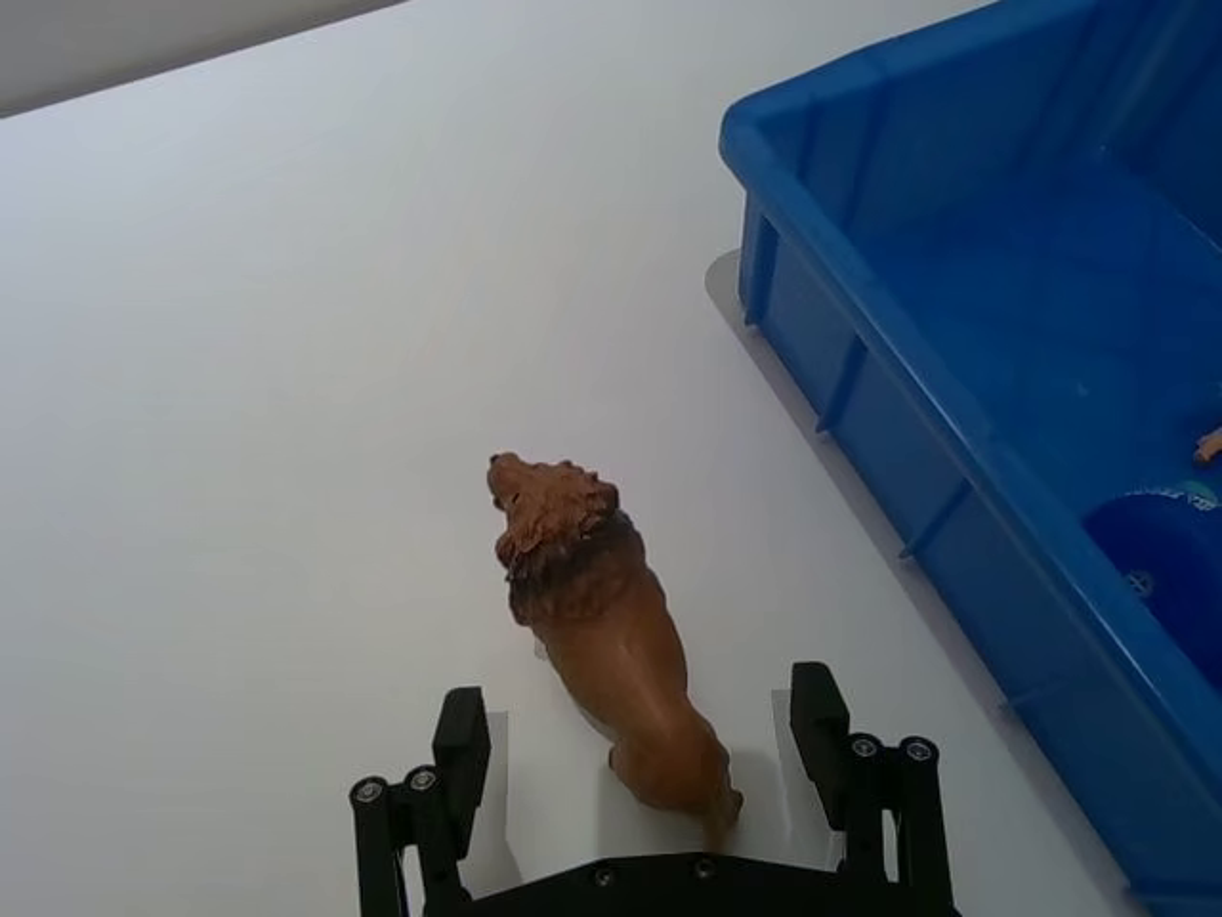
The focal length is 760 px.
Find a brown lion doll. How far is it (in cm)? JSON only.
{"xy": [606, 639], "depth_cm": 15.0}
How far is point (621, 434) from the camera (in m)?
0.238
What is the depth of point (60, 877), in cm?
18.4
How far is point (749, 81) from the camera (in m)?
0.318
